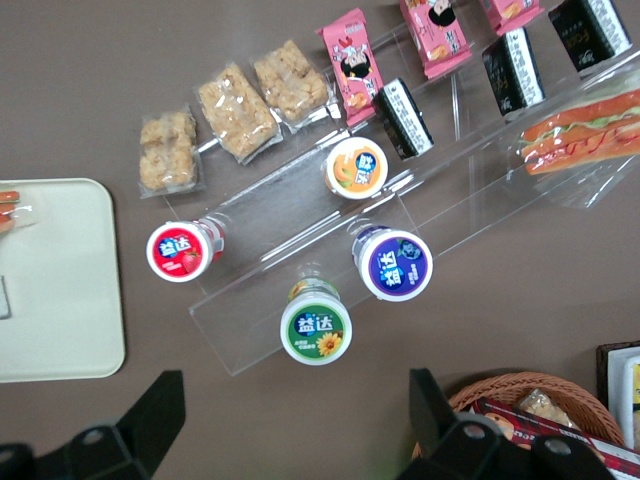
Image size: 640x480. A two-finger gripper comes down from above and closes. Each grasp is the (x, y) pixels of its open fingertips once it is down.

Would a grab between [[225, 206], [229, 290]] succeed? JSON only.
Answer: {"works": false, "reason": "slips"}

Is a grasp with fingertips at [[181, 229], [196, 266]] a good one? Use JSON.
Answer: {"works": false, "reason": "too_narrow"}

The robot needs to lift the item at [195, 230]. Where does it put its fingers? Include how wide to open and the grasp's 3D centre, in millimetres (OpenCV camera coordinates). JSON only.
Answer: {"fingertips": [[173, 211], [203, 284]], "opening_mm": 76, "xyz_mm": [-131, 7, 373]}

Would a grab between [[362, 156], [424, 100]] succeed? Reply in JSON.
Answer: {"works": false, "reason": "blocked"}

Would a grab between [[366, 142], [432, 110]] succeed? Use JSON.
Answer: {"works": false, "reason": "blocked"}

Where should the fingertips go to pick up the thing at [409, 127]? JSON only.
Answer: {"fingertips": [[385, 82], [419, 163]]}

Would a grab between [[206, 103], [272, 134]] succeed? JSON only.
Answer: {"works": false, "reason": "too_narrow"}

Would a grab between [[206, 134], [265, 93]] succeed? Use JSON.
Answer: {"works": true}

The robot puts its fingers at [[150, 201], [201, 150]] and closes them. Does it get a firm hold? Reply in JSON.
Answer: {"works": true}

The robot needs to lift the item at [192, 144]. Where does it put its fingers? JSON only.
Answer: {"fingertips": [[135, 156], [205, 148]]}

